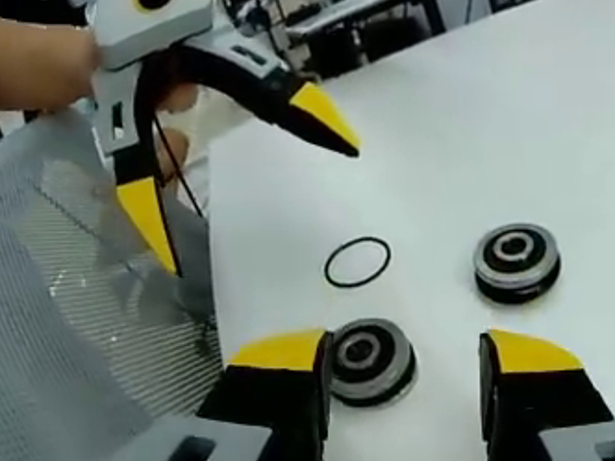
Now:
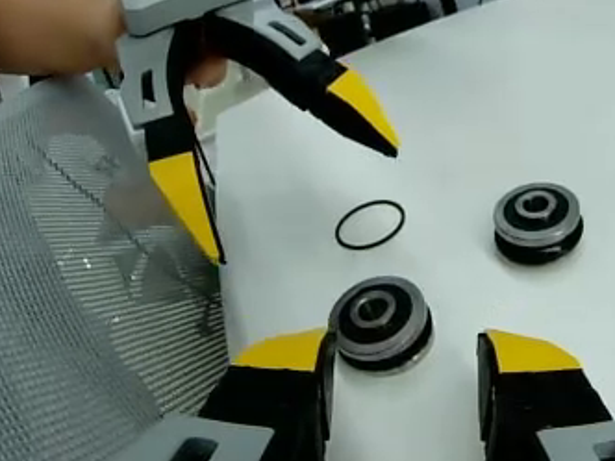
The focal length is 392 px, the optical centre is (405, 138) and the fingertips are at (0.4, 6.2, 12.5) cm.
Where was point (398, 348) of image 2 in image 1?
[384, 386]
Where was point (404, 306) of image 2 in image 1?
[388, 347]
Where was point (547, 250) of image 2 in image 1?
[526, 291]
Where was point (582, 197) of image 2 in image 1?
[561, 233]
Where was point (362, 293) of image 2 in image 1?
[349, 335]
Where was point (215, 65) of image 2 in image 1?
[186, 91]
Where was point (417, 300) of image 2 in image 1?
[400, 341]
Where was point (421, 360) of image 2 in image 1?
[408, 393]
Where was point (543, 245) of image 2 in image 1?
[522, 286]
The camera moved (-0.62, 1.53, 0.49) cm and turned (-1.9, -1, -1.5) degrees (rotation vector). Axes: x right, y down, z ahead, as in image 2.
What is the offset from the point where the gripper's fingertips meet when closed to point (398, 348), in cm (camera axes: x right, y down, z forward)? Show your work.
In image 1: (384, 386)
Lens distortion: too large to triangulate
Depth ≈ 13.3 cm
Right of the camera ≈ -0.3 cm
Down from the camera ≈ 7.9 cm
Offset = (right, down, depth) − fingertips = (-0.3, 7.9, 13.3) − (0.4, 6.2, 12.5) = (-0.7, 1.7, 0.8) cm
Would closing now pinch that exact spot? maybe
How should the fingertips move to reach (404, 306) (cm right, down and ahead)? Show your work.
In image 1: (388, 347)
Lens distortion: too large to triangulate
Depth ≈ 14.8 cm
Right of the camera ≈ 0.0 cm
Down from the camera ≈ 6.8 cm
Offset = (right, down, depth) − fingertips = (0.0, 6.8, 14.8) − (0.4, 6.2, 12.5) = (-0.4, 0.6, 2.3) cm
Would closing now pinch that exact spot? no
